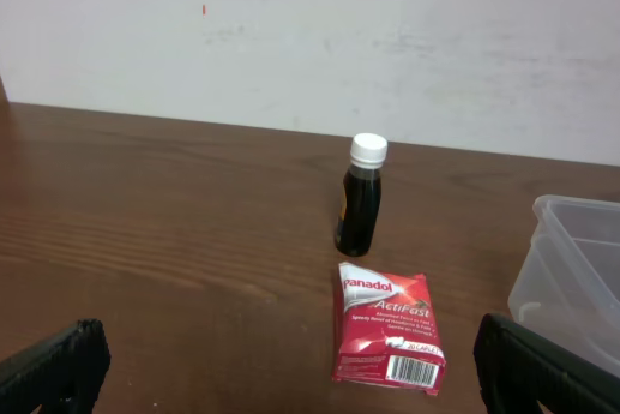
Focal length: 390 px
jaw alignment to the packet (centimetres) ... 7.0 to the right and 12.8 down
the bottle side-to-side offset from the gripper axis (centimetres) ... 6.8 to the right
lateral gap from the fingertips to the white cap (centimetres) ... 7.1 to the right
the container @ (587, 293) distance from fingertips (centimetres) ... 21.6
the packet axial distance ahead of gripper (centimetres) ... 10.9
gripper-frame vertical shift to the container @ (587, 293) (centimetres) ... 7.3 down
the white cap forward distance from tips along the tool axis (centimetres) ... 23.6
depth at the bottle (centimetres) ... 33.9
